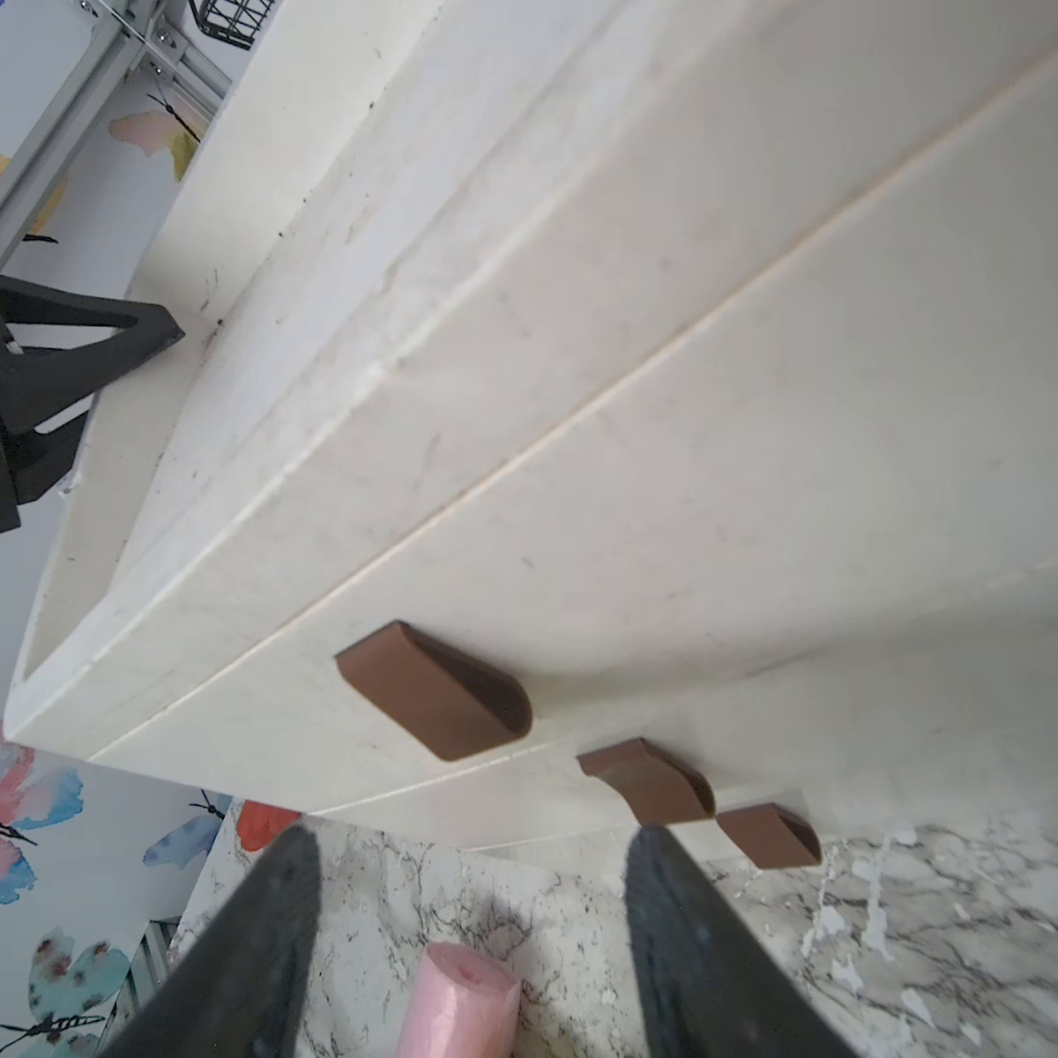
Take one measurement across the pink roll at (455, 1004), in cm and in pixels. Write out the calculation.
Actual size ≈ 5.1 cm
Opposite edges: (410, 998), (519, 1014)
Apparent size = √((519 − 410)² + (1014 − 998)²) = 110 px
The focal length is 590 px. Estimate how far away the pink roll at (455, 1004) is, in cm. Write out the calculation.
Distance = focal length × actual size ÷ apparent size = 590 × 5.1 ÷ 110 = 27.4 cm
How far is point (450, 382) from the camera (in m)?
0.066
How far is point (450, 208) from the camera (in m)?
0.064
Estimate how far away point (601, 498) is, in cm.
7.8
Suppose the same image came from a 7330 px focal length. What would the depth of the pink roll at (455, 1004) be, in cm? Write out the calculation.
Distance = focal length × actual size ÷ apparent size = 7330 × 5.1 ÷ 110 = 339.8 cm
